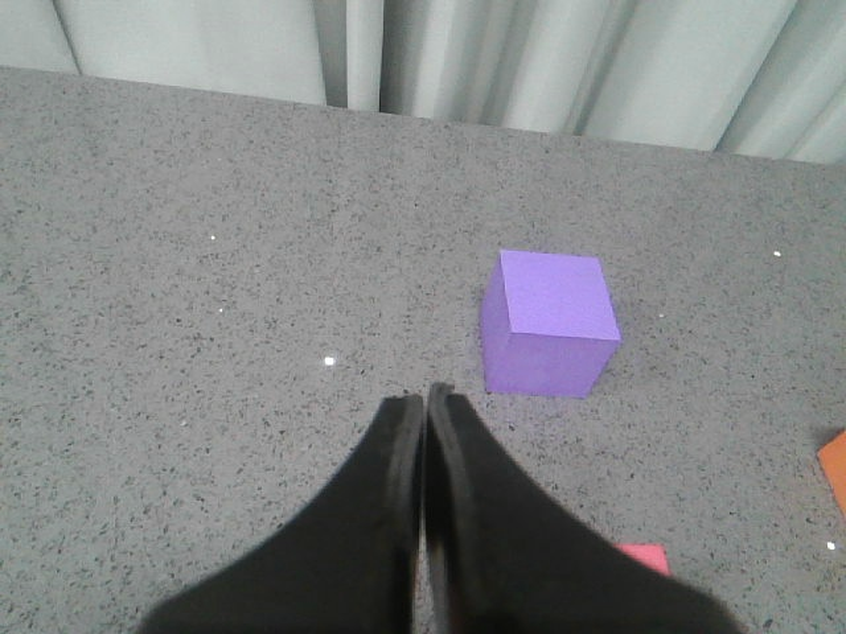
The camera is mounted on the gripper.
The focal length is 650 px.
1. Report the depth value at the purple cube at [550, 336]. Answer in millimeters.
It's about 343 mm away.
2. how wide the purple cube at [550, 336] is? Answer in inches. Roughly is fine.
About 3 in.
